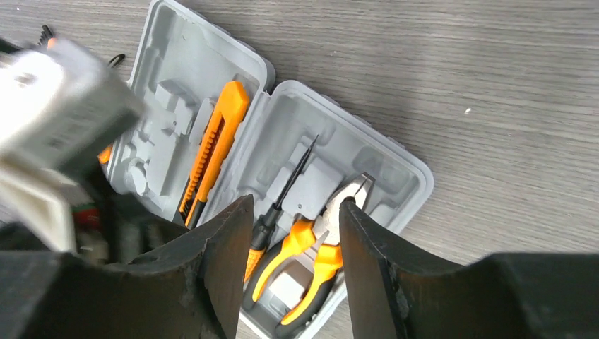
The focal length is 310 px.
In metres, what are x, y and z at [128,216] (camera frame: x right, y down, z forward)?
(-0.075, 0.020, 0.131)

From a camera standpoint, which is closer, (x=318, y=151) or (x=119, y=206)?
(x=119, y=206)

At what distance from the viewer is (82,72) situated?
10.1 centimetres

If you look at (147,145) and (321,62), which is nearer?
(321,62)

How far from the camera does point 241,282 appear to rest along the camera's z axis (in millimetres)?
120

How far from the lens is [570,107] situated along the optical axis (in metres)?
0.16

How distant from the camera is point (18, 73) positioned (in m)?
0.10

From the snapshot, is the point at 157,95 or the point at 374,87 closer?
the point at 374,87

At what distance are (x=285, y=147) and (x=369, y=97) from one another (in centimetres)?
7.1

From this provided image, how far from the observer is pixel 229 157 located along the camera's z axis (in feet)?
0.77

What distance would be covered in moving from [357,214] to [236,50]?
0.15 metres

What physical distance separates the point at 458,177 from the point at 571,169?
0.184 feet

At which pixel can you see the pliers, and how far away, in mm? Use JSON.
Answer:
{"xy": [301, 235], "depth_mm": 219}

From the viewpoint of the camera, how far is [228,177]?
0.24 meters

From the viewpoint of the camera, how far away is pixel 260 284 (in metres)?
0.24

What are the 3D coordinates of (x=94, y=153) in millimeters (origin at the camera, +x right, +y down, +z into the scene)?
(-81, -7, 118)

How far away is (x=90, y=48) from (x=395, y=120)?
1.034 ft

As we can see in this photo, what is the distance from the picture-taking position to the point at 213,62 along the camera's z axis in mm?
245
